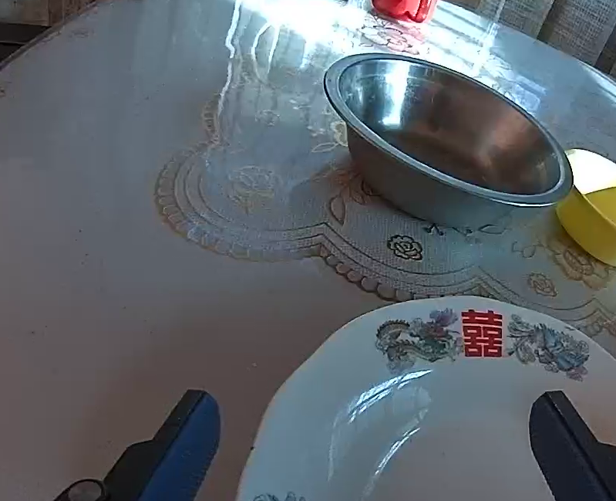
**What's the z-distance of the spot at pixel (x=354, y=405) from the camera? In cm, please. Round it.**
16 cm.

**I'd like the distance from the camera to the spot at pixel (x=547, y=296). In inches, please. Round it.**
10 in.

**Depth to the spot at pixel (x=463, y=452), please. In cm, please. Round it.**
17 cm.

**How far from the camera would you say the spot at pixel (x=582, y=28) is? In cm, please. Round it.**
97 cm.

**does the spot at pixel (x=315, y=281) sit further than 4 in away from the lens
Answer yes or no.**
Yes.

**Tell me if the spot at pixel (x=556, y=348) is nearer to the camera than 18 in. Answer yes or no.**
Yes.

